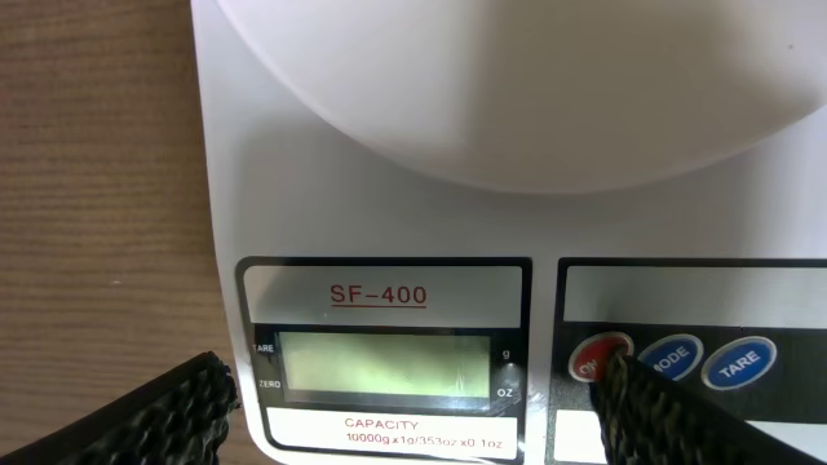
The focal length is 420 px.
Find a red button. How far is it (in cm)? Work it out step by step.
Location: (587, 361)
Edges: (571, 375), (624, 334)
Apparent size = √((624 - 571)² + (375 - 334)²) = 67 px
Physical size ≈ 1.5 cm
Distance = focal length × physical size / apparent size = 420 × 1.5 / 67 = 9.4 cm
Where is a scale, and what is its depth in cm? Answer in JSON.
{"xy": [427, 320], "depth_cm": 9.6}
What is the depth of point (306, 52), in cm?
7.7
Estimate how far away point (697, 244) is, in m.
0.09
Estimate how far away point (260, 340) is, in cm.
10.3
